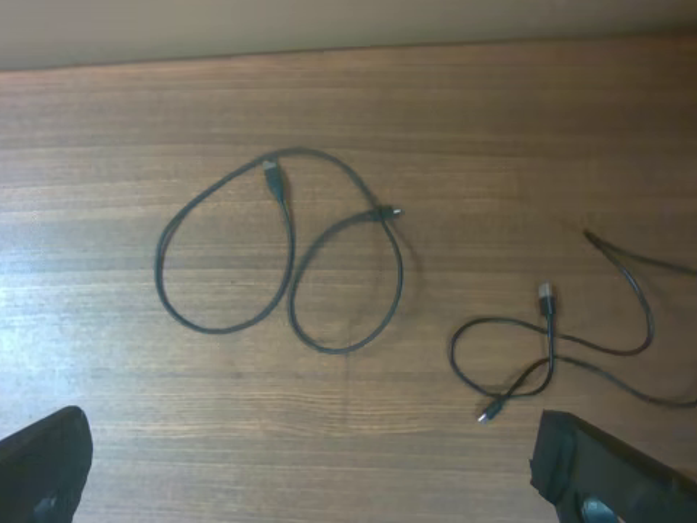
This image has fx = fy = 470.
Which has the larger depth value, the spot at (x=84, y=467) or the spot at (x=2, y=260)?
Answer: The spot at (x=2, y=260).
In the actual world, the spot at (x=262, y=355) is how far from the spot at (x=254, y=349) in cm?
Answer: 0.9 cm.
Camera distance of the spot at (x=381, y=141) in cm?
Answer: 47.9 cm.
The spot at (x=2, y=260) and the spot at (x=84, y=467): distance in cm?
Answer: 45.3 cm.
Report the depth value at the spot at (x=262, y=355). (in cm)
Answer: 42.1 cm.
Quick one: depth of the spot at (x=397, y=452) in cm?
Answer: 40.3 cm.
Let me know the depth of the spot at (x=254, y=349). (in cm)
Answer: 42.3 cm.
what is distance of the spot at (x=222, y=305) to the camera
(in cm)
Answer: 43.2 cm.
